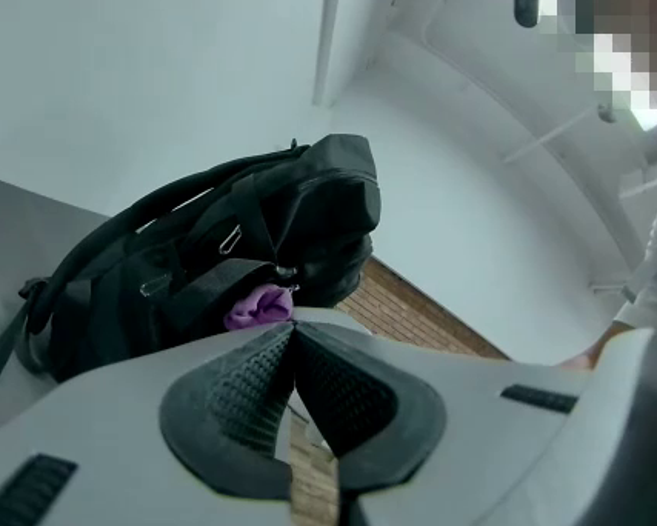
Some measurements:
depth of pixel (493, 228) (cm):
200.8
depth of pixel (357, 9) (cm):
89.0
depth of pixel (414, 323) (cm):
194.3
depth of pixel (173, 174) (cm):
75.3
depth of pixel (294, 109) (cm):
133.4
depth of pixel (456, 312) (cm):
195.3
